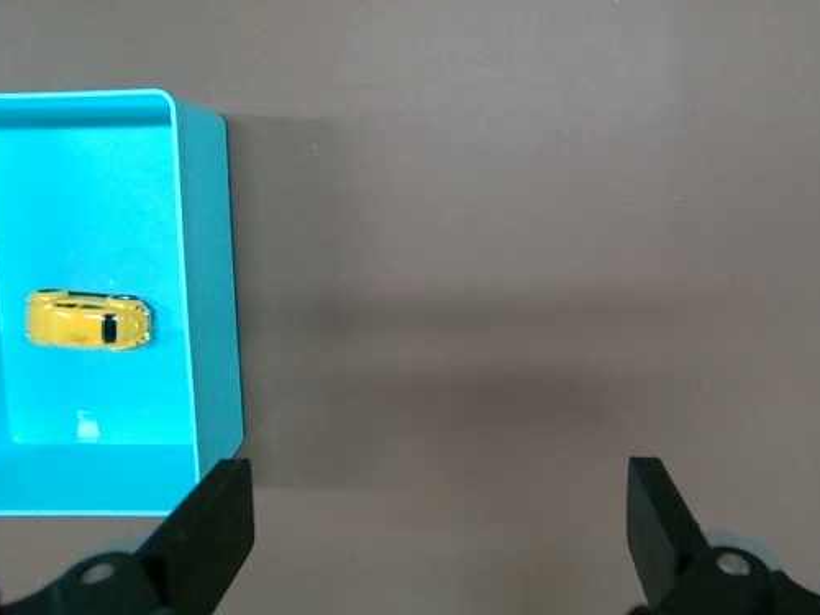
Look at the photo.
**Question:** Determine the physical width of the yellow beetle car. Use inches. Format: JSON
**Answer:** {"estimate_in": 2}

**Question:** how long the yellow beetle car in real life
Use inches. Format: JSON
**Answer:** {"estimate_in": 4}

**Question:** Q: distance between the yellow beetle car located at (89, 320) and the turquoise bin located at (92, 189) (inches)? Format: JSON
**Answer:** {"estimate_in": 5}

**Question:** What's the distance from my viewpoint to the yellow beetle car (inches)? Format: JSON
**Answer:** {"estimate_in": 21}

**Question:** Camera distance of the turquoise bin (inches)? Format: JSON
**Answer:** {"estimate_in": 22}

